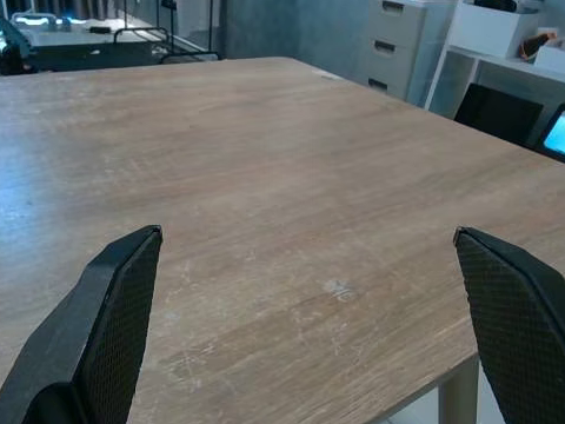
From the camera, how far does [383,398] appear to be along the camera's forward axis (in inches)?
9.53

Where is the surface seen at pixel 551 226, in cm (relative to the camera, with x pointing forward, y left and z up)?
(41.8, -22.8, -1.2)

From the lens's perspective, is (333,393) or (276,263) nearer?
(333,393)

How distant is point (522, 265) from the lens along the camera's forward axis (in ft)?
0.296

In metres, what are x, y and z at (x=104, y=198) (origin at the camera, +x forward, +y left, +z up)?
(0.378, 0.145, 0.011)

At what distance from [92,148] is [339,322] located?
0.308 meters

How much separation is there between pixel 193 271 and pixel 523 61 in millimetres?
1559

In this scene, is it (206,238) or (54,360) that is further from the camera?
(206,238)

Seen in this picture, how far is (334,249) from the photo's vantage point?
0.351 m

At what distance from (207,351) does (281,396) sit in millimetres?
46

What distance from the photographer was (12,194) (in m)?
0.366

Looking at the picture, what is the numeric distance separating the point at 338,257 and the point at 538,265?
254 millimetres

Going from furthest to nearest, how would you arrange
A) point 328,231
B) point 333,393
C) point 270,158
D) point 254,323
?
point 270,158 → point 328,231 → point 254,323 → point 333,393

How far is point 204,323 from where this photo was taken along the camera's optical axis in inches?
10.69

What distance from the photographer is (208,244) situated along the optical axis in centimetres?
34.0

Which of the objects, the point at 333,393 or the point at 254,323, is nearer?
the point at 333,393

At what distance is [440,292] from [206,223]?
17.3 cm

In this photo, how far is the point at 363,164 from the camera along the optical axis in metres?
0.493

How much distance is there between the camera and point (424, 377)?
25.7cm

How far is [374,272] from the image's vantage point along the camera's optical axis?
33.2 cm

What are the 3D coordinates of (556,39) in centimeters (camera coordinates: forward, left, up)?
(144.2, -82.4, 52.1)

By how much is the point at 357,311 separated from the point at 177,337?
109 millimetres

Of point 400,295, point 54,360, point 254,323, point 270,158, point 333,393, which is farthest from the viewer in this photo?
point 270,158
